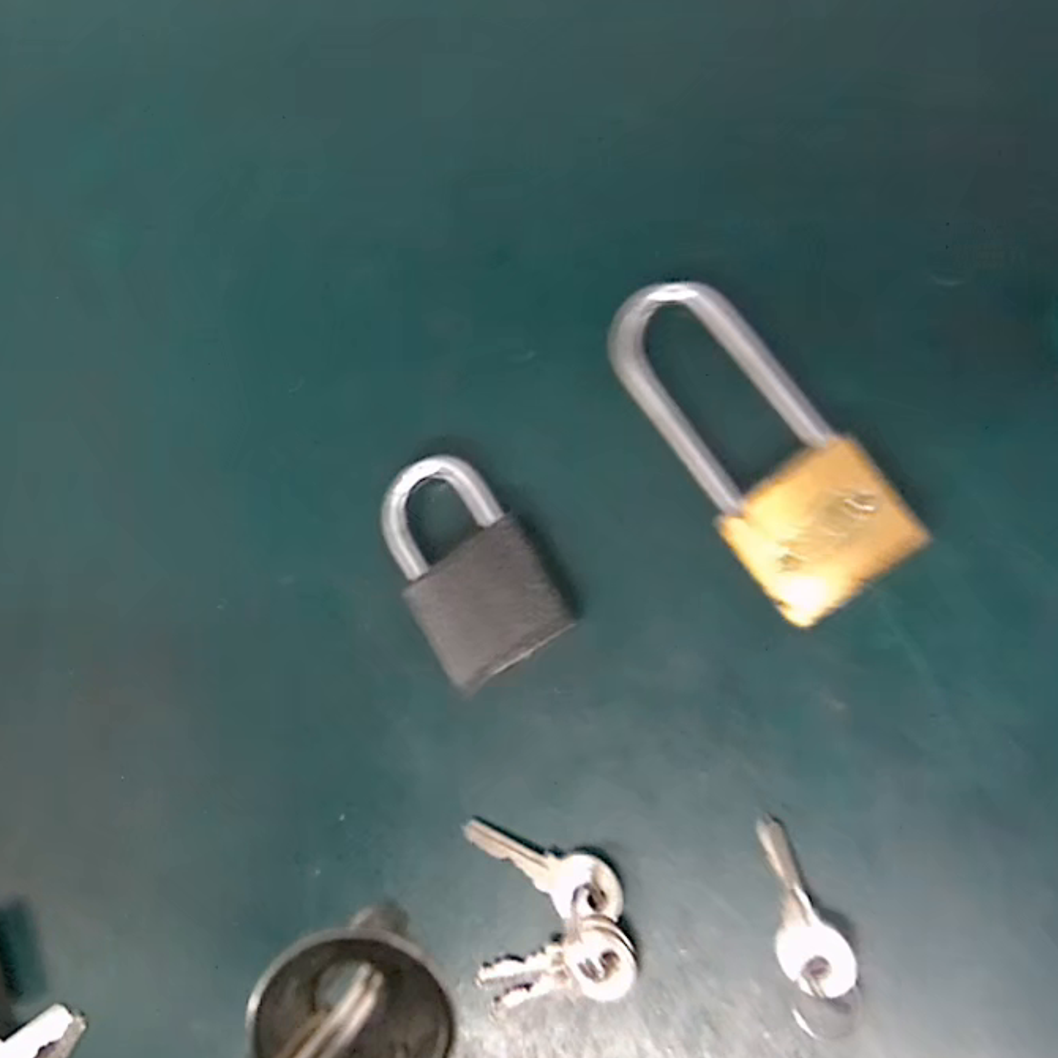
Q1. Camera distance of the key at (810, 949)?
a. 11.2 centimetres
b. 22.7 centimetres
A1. b.

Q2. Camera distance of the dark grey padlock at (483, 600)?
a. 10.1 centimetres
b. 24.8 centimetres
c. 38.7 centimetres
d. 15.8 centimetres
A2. b.

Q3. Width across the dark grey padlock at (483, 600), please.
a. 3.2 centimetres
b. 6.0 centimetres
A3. a.

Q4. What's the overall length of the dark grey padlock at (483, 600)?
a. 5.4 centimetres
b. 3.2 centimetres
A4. a.

